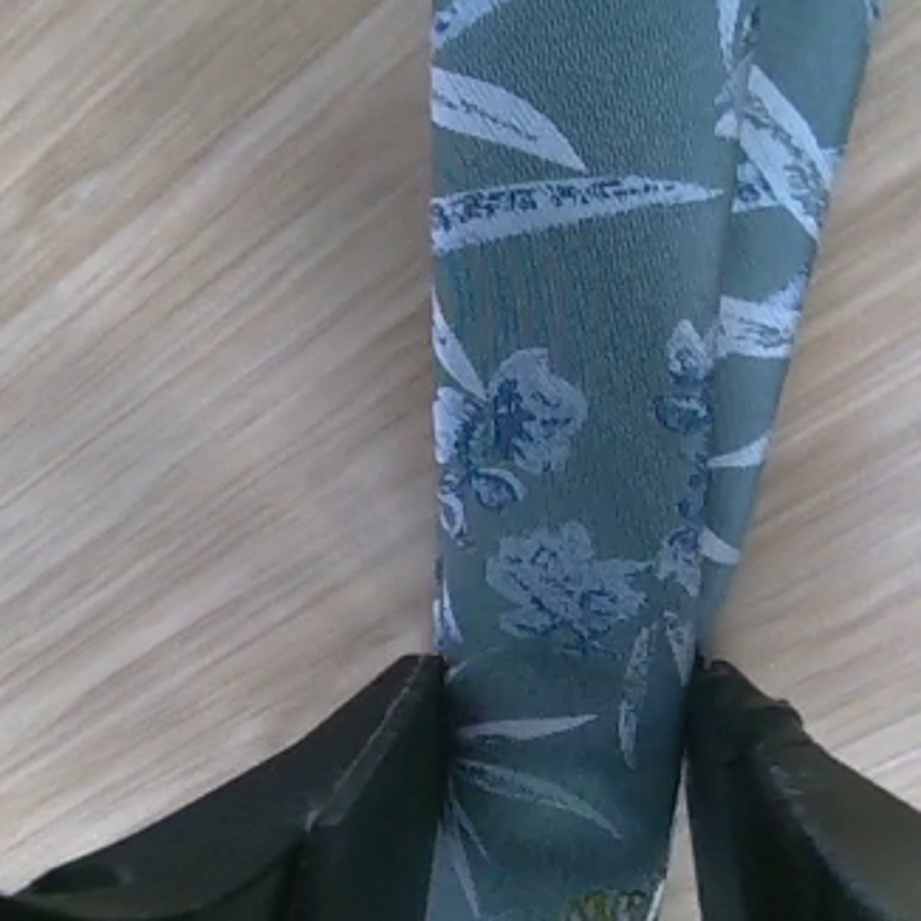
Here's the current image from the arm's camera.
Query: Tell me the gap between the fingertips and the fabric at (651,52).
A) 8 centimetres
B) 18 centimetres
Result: A)
